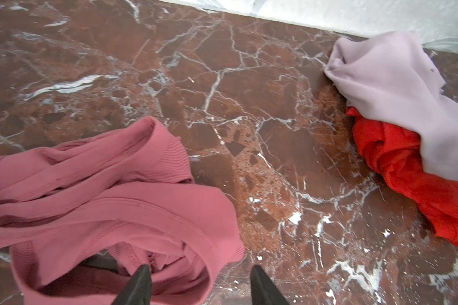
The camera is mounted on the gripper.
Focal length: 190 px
Q: Hey, are your fingertips off to the left of the bright red cloth located at (408,176)? (yes/no)
A: Yes.
Q: What lateral direction in this image must the pale lilac-pink cloth located at (391,88) travel to become aligned with the gripper?
A: left
Q: To get to the bright red cloth located at (408,176), what vertical direction in the photo does the pale lilac-pink cloth located at (391,88) need to move in?
A: down
